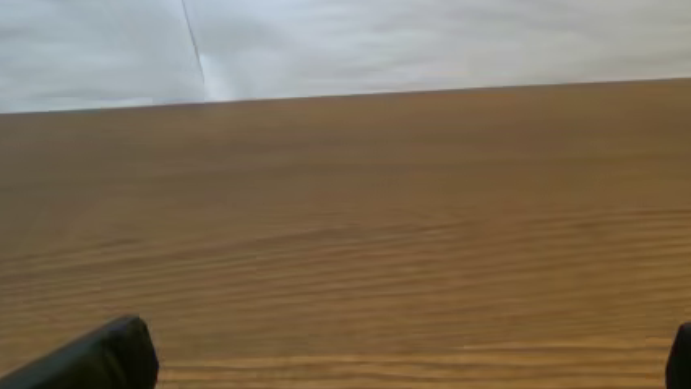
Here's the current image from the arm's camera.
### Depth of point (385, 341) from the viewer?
32.0 cm.

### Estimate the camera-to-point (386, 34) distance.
58.8 cm.

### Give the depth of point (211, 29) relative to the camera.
60.6 cm.

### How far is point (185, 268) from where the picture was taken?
40.2 cm.

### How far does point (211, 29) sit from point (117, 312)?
35.0 cm.

